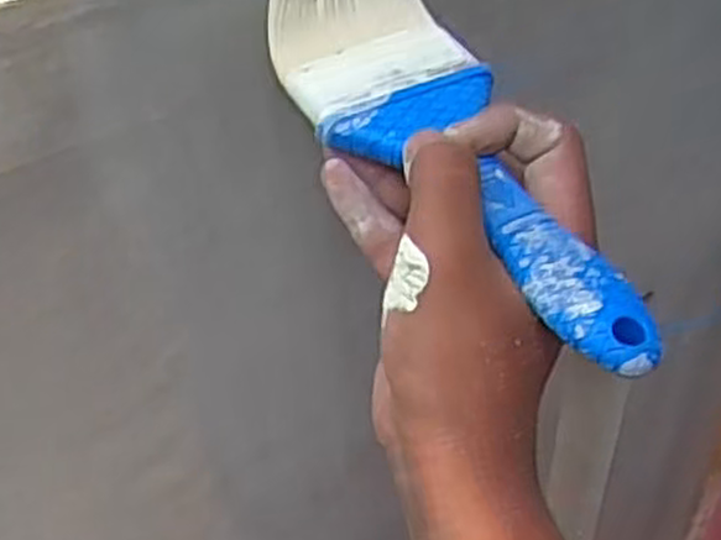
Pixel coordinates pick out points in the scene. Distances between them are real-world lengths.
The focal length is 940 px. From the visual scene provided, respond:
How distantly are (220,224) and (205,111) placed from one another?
0.054m

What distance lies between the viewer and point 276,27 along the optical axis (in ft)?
1.263

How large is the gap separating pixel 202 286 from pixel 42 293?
80mm

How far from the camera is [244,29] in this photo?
1.287ft

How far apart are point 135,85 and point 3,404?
144 mm

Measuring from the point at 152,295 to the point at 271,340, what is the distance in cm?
8.6

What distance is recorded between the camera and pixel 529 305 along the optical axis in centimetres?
29.8

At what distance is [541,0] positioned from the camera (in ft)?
1.713

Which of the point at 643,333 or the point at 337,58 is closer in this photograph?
the point at 643,333

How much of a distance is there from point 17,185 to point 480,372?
0.612 feet

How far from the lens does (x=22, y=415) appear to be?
399 millimetres

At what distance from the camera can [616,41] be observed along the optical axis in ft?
1.968

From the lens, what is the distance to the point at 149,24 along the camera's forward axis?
14.19 inches

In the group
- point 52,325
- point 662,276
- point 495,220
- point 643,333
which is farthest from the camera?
point 662,276

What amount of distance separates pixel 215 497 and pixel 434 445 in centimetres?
25.5

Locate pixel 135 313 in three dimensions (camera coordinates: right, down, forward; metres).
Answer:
(-0.100, 0.020, 0.416)

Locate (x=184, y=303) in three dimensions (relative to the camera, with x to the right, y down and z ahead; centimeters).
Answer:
(-8.1, 1.6, 43.4)

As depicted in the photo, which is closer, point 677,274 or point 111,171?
point 111,171

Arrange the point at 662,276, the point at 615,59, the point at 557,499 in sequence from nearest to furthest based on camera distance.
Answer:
the point at 615,59
the point at 662,276
the point at 557,499

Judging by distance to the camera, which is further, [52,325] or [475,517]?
[52,325]

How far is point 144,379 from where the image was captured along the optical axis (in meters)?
0.439

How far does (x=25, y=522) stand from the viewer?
0.433 metres

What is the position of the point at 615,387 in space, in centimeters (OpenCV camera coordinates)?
(24.3, 11.3, 89.5)
